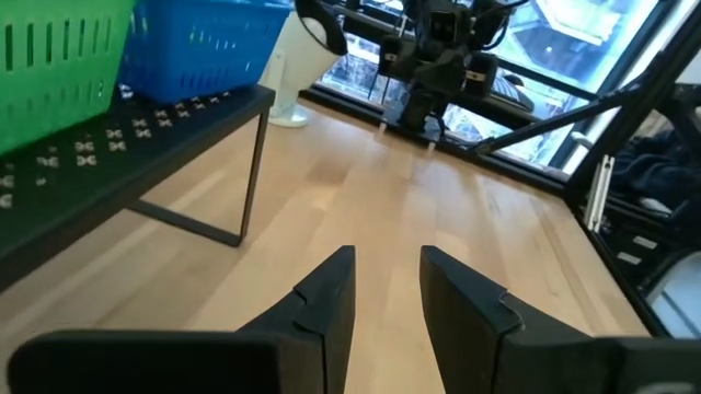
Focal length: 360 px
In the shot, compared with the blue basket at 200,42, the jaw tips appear lower.
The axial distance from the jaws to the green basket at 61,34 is 1.3 inches.
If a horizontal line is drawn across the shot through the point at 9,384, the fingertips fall above it.
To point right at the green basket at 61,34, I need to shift 4.3 inches to the left and 2.7 inches up.
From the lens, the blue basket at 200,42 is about 7.1 inches away.
